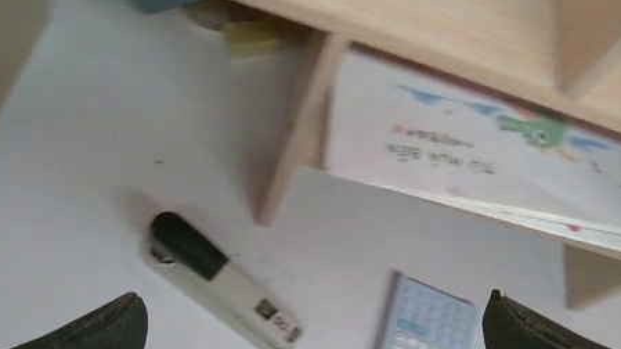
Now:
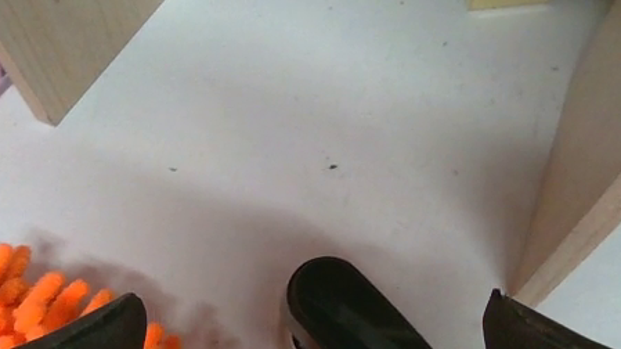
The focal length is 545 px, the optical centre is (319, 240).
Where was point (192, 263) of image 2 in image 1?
[89, 223]
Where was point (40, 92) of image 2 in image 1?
out of view
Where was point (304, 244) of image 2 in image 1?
[151, 205]
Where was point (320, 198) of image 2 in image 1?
[154, 180]
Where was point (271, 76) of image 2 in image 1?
[114, 107]
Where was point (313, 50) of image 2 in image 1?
[137, 89]
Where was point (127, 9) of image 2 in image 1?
[12, 67]
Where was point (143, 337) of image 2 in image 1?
on the gripper
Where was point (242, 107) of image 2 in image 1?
[100, 128]
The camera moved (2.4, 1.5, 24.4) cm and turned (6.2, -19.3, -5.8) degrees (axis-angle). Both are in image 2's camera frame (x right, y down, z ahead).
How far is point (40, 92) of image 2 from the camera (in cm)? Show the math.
In image 1: out of view, so can't triangulate
Depth ≈ 26.2 cm
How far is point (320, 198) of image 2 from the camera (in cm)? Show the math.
In image 1: (154, 180)
Lens distortion: small
Without the rotation = (154, 180) rotated by (-6.2, 19.3, 5.8) degrees = (346, 234)
Disparity in y = 234 - 198 = 36 px
Pixels from centre = 234 - 240 = -6 px
Depth = (focal length · move down - pixels from centre · move ahead) / disparity = (545 · 1.5 - (-6) · 24.4) / 36 = (817.5 - (-146.4)) / 36 = 963.9 / 36 = 26.8 cm
